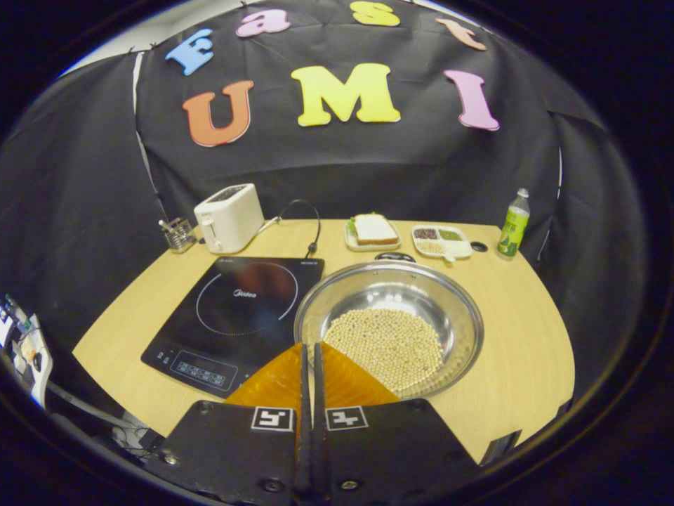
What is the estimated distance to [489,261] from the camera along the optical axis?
0.504m

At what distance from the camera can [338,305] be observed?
0.376 metres

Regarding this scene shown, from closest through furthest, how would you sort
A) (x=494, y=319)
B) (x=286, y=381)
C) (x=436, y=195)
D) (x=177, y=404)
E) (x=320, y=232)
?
(x=286, y=381) < (x=177, y=404) < (x=494, y=319) < (x=320, y=232) < (x=436, y=195)

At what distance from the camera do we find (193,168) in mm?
714

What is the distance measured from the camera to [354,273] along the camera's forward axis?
39.0cm

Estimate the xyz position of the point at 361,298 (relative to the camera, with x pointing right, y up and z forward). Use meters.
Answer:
(0.044, -0.089, 0.389)

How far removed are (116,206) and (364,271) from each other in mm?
1096

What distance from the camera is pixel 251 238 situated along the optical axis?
2.175 feet

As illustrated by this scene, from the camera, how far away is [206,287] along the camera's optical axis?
0.403 meters

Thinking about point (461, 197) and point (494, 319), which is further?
point (461, 197)

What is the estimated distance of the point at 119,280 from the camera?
0.691 metres

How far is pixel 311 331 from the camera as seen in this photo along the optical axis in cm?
32.3

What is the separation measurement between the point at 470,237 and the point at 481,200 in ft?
0.936

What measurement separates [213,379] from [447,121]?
3.269ft

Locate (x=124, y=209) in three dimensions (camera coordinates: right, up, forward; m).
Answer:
(-0.937, 0.235, 0.658)

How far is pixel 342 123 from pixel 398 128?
0.647 feet

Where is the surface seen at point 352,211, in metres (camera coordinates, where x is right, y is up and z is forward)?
(0.061, 0.182, 0.858)

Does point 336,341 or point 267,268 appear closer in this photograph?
point 336,341

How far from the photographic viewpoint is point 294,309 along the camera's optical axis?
0.359m

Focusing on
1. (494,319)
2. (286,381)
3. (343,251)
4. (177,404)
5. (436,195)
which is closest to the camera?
(286,381)

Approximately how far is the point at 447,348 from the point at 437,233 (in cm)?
41.7

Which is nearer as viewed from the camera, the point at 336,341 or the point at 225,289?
the point at 336,341

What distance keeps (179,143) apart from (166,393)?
0.941m
